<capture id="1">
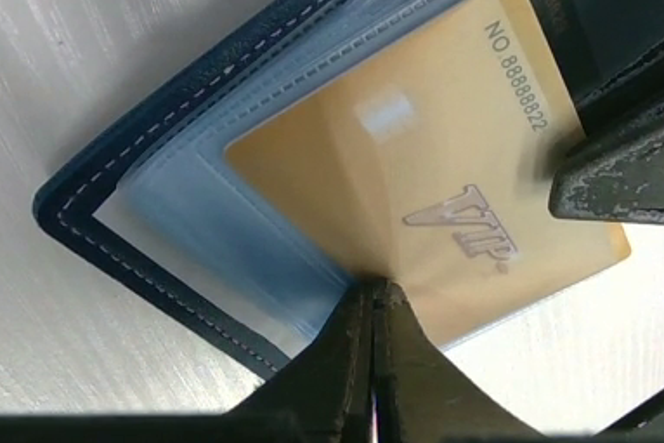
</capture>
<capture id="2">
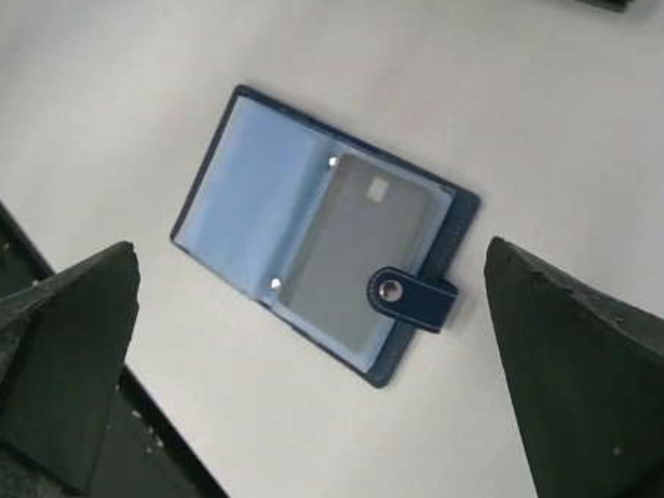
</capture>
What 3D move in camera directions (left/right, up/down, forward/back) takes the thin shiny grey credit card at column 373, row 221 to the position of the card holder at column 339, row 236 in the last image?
0.017 m to the left, 0.008 m down, 0.007 m forward.

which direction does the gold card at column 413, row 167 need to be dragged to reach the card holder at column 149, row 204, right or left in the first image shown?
Left.

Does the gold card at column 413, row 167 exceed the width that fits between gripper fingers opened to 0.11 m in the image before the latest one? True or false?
False.

